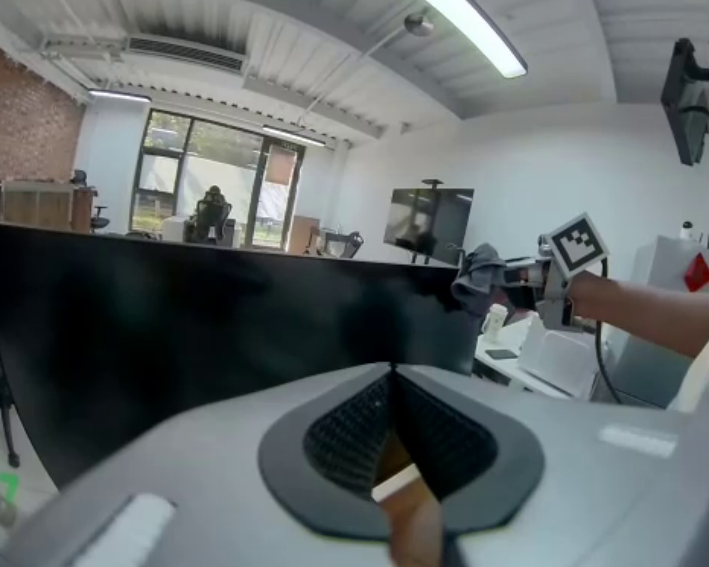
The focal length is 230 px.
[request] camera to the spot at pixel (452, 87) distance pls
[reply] 6.0 ft from the camera.
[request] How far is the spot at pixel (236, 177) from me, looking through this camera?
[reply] Close to 14.4 ft.
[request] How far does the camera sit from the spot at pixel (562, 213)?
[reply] Somewhere near 4.6 ft.
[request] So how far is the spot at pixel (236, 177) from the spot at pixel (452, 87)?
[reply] Just about 14.5 ft.
